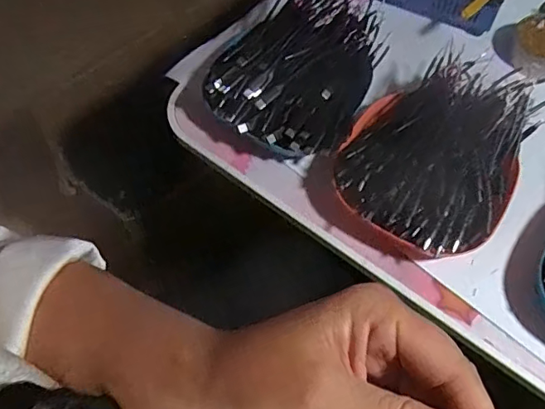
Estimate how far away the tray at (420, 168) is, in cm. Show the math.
Endpoints: (514, 74), (412, 251)
Actual span ≈ 17.0 cm
Span in pixels = √((514 − 412)² + (251 − 74)²) = 204 px
Focal length ≈ 520 px
Distance = focal length × actual span ÷ span in pixels = 520 × 17.0 ÷ 204 = 43.3 cm
